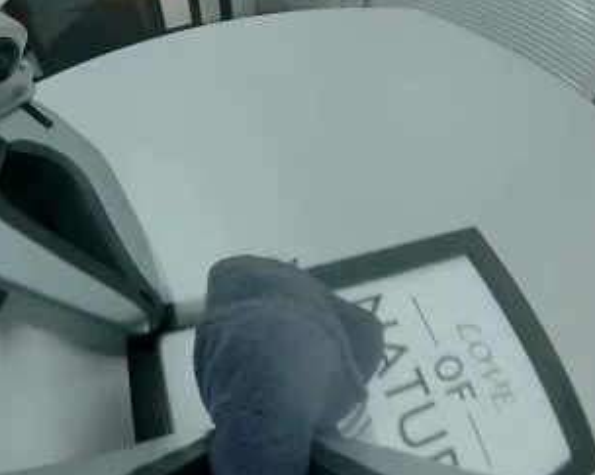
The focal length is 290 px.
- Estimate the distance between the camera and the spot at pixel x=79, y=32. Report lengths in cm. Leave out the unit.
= 73.3
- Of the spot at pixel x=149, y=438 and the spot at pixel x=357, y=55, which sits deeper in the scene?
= spot at pixel x=357, y=55
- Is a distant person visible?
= nope
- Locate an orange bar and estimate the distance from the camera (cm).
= can't see any orange bar
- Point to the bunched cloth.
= x=276, y=362
